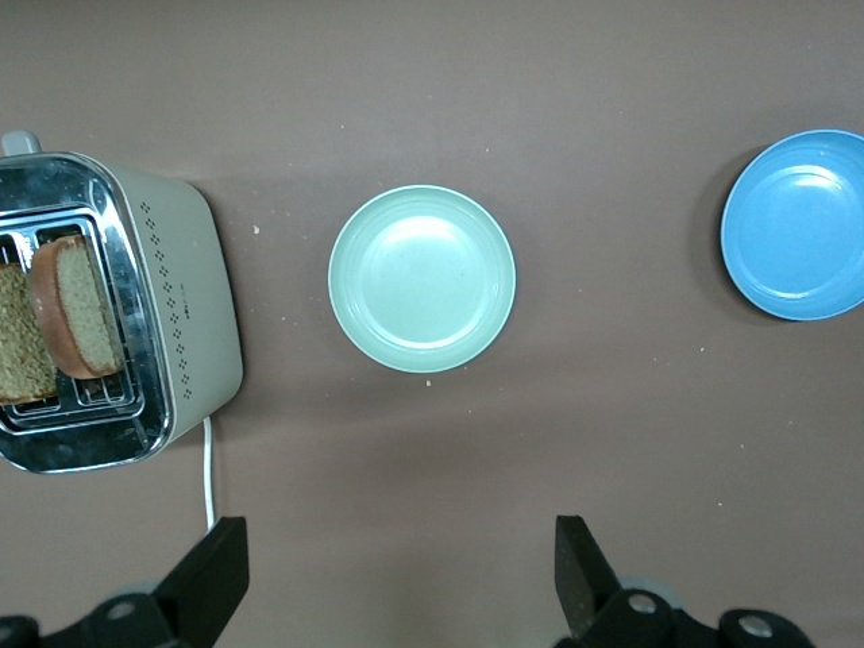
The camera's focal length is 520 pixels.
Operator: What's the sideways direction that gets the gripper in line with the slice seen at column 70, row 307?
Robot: Left
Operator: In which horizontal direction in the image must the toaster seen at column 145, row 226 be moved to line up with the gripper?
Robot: Right
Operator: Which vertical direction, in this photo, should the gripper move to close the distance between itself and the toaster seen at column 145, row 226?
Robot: Up
